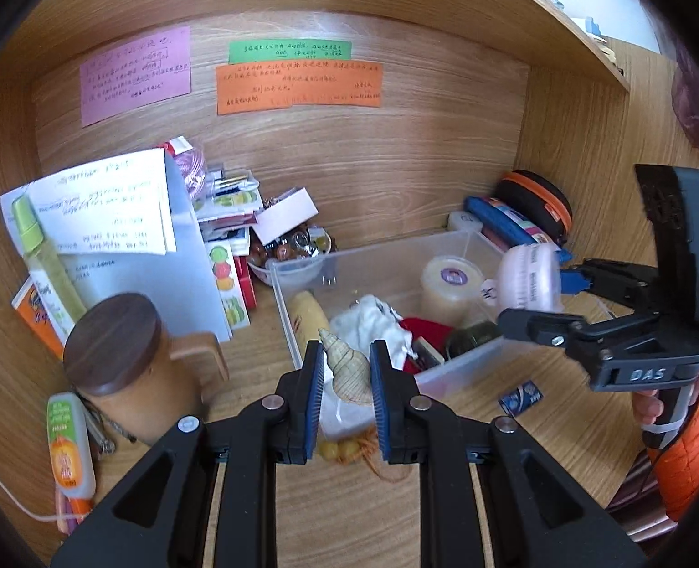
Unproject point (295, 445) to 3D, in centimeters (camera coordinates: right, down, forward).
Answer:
(-1.5, 4.4, 6.7)

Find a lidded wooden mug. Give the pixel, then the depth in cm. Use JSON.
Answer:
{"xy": [130, 367], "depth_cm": 12.0}

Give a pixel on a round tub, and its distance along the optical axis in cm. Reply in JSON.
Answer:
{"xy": [448, 281], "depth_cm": 26.8}

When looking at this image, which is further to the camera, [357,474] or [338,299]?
[338,299]

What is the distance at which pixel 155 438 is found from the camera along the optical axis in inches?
6.14

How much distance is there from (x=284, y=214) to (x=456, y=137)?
12.25 inches

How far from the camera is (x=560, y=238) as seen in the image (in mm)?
368

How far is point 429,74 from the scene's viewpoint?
30.5 centimetres

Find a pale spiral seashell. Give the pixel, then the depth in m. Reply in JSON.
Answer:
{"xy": [348, 369], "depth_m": 0.117}

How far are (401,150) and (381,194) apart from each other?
7.5 centimetres

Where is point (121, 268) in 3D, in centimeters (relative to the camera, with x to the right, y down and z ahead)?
(-20.8, -1.3, 19.3)

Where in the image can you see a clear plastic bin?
(458, 369)

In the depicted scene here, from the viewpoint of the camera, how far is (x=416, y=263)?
33.0cm

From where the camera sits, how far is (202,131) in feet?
0.840

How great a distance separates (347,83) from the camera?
0.284 metres

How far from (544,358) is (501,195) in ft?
1.037

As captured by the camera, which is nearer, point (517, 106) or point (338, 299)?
point (338, 299)

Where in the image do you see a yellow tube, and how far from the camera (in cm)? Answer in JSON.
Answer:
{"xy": [307, 319], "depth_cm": 24.7}

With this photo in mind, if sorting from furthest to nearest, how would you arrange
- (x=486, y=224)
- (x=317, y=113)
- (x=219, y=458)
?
(x=486, y=224), (x=317, y=113), (x=219, y=458)

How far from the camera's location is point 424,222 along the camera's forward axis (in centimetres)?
47.0

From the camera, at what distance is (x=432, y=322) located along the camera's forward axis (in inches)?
10.86

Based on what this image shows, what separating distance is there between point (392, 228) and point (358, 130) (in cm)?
17.4
